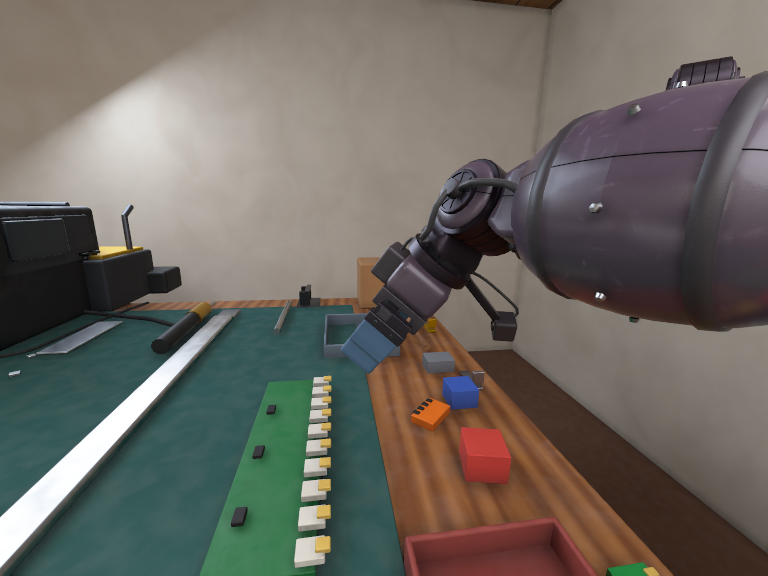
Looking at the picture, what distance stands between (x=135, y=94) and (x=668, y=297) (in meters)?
2.759

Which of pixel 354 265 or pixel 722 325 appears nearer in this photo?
pixel 722 325

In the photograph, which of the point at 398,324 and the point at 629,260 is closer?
the point at 629,260

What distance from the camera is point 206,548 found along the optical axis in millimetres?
416

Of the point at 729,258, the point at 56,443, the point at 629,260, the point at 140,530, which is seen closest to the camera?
the point at 729,258

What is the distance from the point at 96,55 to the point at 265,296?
1.719 metres

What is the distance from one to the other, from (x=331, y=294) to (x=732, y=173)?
2435mm

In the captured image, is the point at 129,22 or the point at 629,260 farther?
the point at 129,22

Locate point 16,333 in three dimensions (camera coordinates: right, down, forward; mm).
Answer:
(-1100, 136, 990)

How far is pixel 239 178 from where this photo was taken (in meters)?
2.217

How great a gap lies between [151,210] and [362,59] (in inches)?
67.11

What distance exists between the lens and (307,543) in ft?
1.308

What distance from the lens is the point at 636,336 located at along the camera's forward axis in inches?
65.89

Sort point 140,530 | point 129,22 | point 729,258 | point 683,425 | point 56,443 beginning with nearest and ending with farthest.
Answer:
point 729,258 < point 140,530 < point 56,443 < point 683,425 < point 129,22

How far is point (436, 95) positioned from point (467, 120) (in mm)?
277

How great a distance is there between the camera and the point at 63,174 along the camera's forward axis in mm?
2063

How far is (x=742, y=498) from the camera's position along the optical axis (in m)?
1.248

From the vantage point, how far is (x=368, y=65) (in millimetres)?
2171

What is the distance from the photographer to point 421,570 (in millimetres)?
395

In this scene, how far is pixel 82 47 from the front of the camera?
1928 millimetres

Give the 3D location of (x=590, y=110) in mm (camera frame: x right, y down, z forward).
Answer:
(1211, -1041, 1940)

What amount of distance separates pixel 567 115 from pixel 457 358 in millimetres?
2003

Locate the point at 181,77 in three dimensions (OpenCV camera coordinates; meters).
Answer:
(-1.246, -1.295, 2.034)
